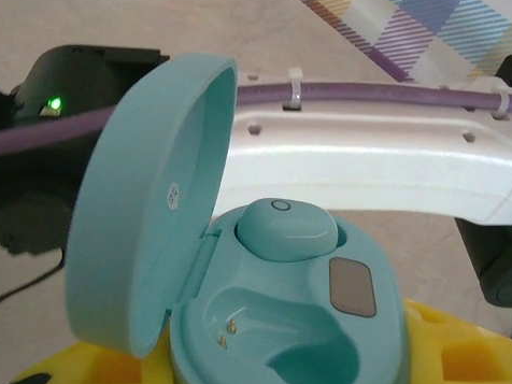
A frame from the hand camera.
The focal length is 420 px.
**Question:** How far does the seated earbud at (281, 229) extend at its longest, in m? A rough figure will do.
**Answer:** 0.02

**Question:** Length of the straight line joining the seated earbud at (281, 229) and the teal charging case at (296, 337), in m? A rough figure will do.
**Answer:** 0.02

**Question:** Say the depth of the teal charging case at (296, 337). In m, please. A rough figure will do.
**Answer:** 0.07

